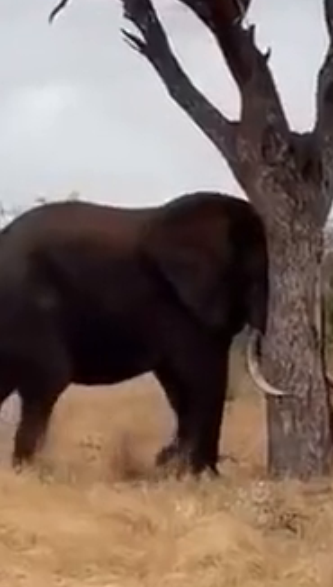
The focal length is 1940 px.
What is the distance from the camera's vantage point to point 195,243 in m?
14.7

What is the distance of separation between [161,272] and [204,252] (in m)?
0.37

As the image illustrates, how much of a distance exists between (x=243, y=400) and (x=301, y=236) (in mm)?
8313

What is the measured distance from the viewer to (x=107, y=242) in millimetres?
15005

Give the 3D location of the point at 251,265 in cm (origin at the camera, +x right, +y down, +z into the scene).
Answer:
(64, -21, 1469)

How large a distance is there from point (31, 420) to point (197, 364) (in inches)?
52.5

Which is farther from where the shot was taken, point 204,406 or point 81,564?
point 204,406

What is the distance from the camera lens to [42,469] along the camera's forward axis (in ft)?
46.9

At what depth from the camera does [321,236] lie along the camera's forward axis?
14.2 metres

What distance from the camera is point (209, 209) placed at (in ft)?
48.8

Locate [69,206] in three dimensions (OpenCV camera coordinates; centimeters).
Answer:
(-77, -69, 1532)

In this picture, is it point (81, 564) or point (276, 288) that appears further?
point (276, 288)

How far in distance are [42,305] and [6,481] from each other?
2262 millimetres

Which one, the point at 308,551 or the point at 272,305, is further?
the point at 272,305

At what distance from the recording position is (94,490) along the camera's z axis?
42.3 feet

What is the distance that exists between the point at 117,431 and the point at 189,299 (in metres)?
4.32

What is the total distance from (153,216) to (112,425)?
15.3 ft

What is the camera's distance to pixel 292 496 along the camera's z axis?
12768 mm

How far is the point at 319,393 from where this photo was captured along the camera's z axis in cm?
1409

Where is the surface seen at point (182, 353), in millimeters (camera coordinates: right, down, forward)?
(124, 462, 14835)

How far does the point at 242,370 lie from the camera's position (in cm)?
2384
